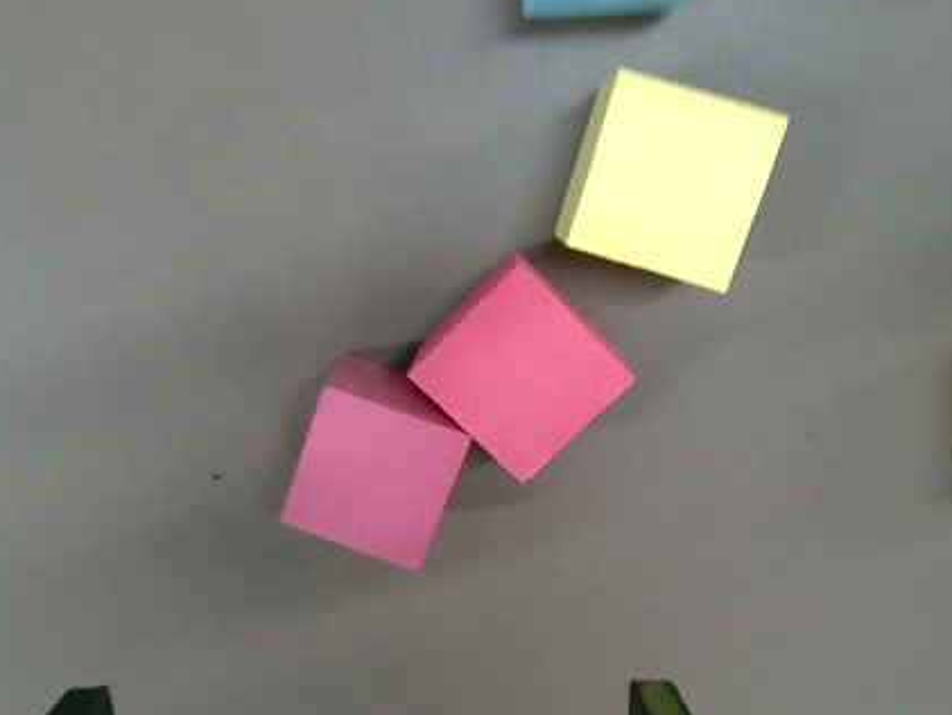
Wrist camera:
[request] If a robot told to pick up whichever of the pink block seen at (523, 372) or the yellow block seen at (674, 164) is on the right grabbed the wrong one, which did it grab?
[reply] the pink block
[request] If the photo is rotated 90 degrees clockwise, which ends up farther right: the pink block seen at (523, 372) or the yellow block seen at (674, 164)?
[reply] the yellow block
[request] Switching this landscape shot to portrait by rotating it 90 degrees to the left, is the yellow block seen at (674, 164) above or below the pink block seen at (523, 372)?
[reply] above
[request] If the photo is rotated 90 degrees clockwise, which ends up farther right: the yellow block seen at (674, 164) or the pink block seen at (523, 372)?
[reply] the yellow block
